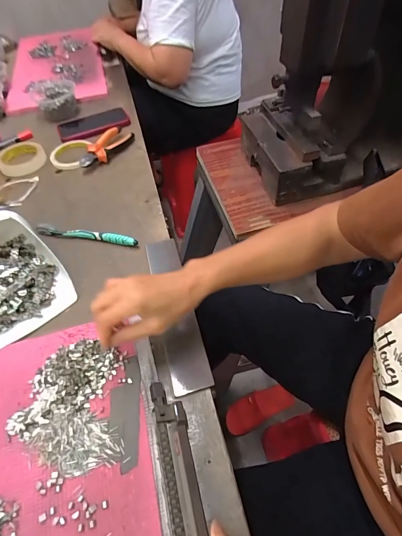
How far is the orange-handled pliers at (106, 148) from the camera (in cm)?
69.6
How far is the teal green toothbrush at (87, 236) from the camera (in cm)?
54.9
